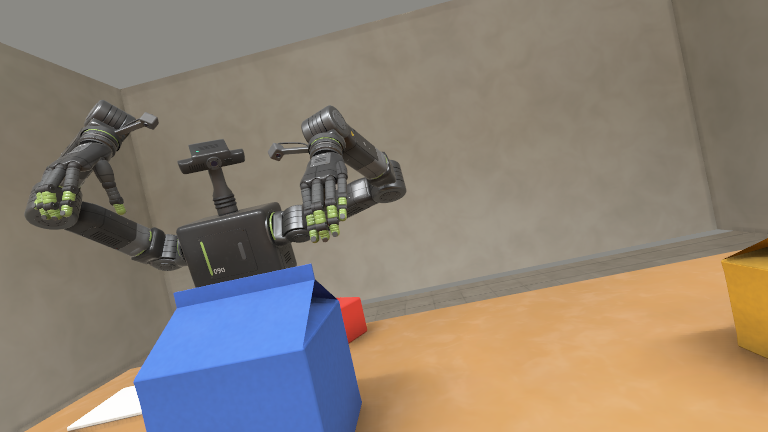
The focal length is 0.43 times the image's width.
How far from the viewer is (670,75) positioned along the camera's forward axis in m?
3.880

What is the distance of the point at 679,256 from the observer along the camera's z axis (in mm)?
3253

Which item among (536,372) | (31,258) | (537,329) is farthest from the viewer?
(31,258)

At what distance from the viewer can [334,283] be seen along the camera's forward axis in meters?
4.261

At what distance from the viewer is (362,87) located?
414.5 cm

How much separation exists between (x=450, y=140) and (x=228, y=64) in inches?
113.63

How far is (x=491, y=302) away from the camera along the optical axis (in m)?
0.578

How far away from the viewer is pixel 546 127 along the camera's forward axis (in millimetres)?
4002

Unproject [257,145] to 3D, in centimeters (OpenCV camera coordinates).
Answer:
(-156.7, -87.3, 427.0)

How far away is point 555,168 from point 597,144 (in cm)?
53.6

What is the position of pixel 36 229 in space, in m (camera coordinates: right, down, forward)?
(-3.084, 0.120, 3.058)

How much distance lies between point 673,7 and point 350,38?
3.644 metres

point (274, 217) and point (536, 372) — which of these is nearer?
point (536, 372)

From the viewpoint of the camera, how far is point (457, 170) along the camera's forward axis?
13.442ft

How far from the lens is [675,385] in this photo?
28.2 cm

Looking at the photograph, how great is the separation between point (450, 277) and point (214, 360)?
159.91 inches

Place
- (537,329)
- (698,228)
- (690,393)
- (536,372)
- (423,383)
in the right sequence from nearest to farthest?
(690,393) → (536,372) → (423,383) → (537,329) → (698,228)

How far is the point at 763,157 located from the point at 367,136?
389.8 centimetres

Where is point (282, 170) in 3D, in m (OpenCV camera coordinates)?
(-1.254, -0.562, 4.258)

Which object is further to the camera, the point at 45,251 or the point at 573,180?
the point at 573,180

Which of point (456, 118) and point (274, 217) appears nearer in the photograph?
point (274, 217)

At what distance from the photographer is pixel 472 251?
4.119 metres

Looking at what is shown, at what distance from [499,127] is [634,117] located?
4.938 feet
